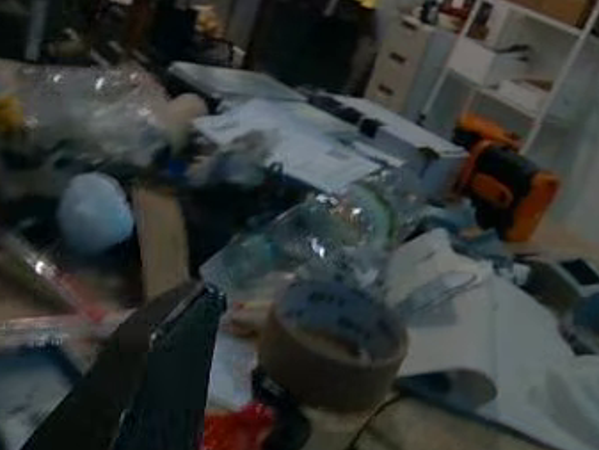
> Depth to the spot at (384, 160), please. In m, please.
About 0.817m from the camera.
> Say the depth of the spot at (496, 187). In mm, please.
818mm.
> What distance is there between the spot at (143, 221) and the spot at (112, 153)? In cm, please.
Straight line: 7.4cm.
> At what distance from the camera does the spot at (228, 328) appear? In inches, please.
Close to 17.7in.
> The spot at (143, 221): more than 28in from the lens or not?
nope
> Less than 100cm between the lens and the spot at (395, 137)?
yep
